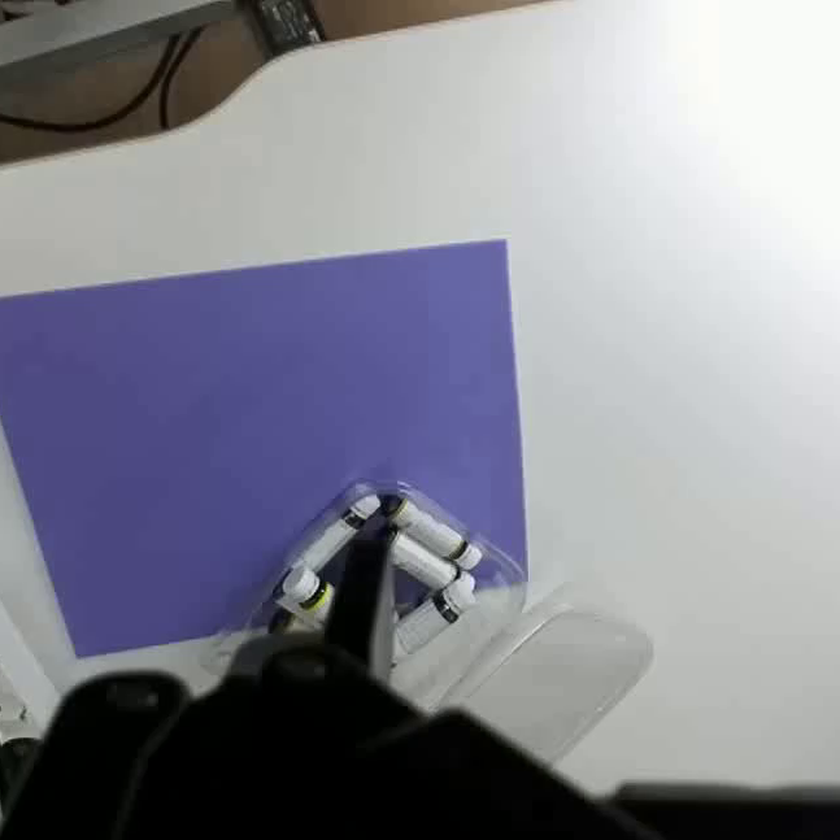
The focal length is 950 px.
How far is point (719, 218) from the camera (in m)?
0.62
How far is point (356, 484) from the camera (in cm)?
64.3
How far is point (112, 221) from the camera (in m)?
0.55
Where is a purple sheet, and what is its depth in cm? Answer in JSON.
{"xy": [207, 394], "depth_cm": 60.5}
